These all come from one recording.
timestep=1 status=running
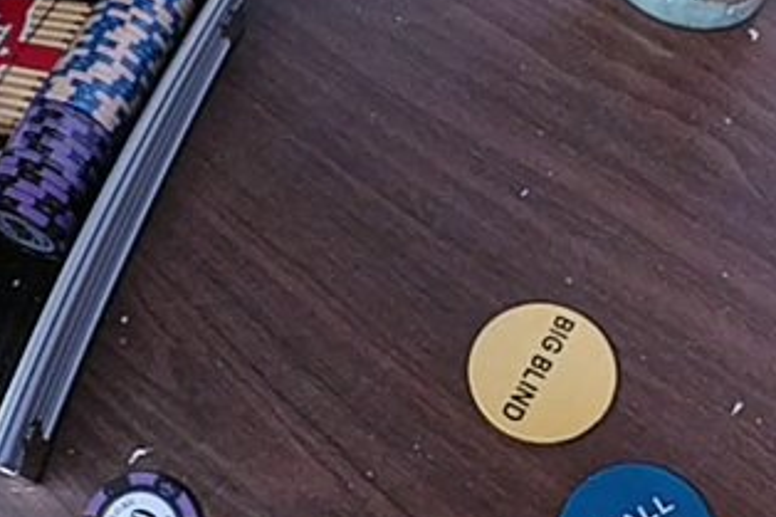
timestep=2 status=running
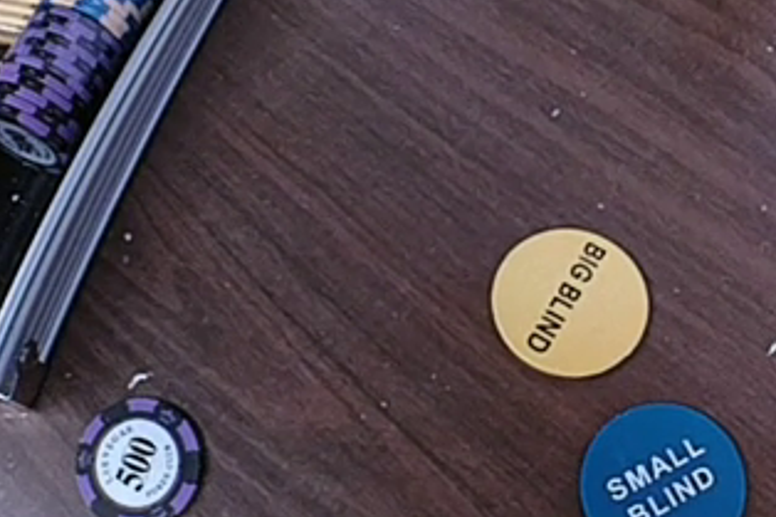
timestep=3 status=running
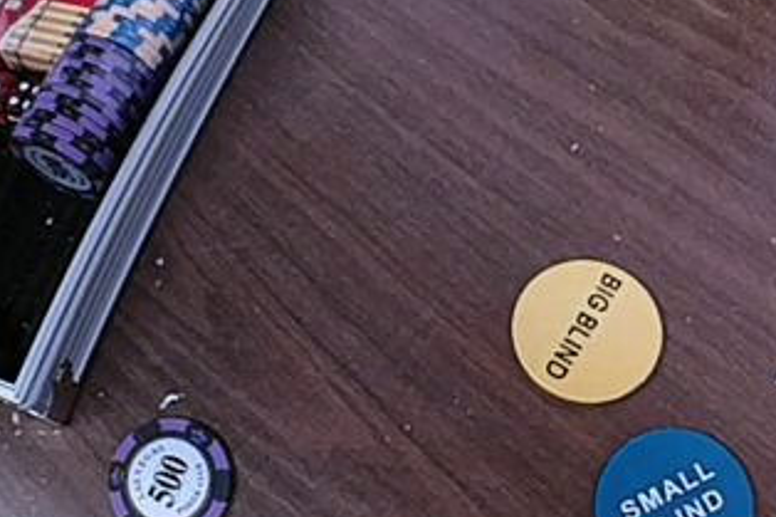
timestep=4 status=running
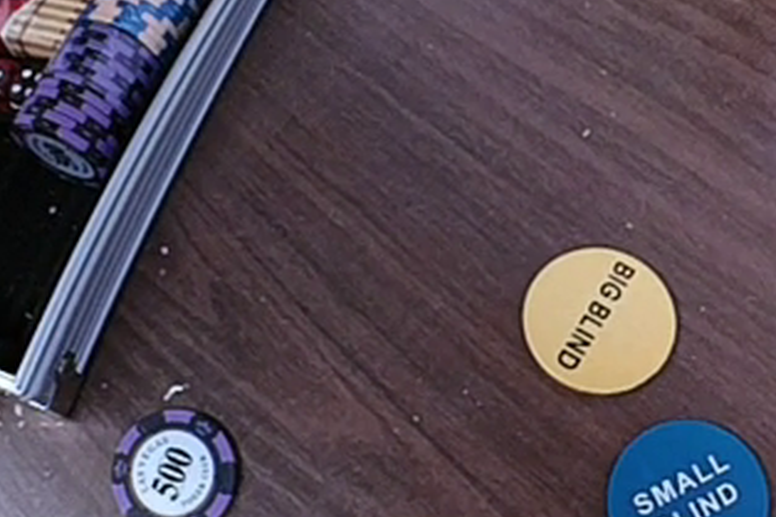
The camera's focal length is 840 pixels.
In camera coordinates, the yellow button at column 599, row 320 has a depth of 25.4 cm.
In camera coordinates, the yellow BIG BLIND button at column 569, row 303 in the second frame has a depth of 25.2 cm.
